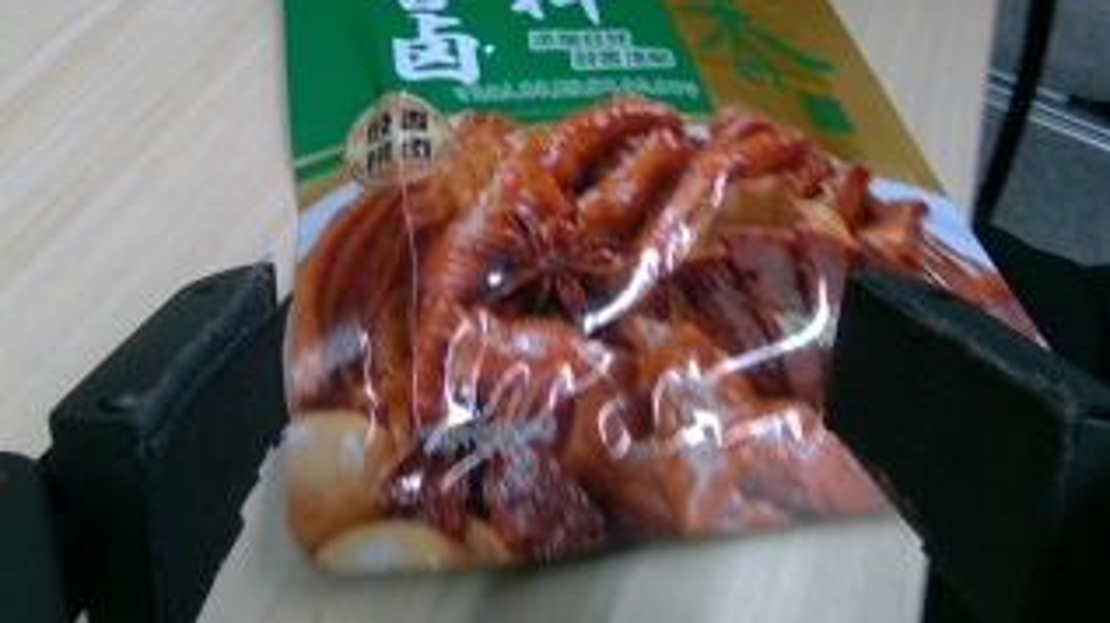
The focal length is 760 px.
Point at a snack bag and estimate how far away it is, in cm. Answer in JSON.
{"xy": [611, 166], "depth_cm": 17.3}
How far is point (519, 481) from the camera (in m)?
0.139
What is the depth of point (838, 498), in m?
0.146
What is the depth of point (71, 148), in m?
0.176
